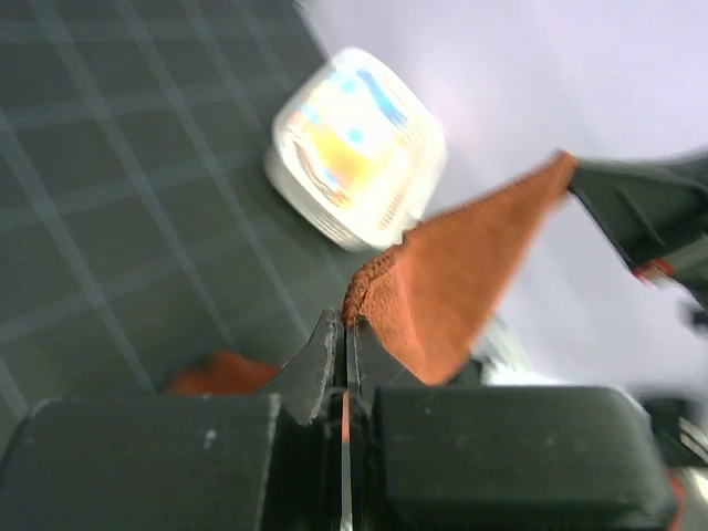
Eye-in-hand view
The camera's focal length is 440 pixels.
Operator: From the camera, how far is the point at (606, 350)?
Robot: approximately 80.3 centimeters
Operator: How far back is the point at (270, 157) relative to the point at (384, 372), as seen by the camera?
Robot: approximately 55.7 centimeters
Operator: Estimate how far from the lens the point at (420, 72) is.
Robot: approximately 82.0 centimeters
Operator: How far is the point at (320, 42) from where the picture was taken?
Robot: approximately 84.5 centimeters
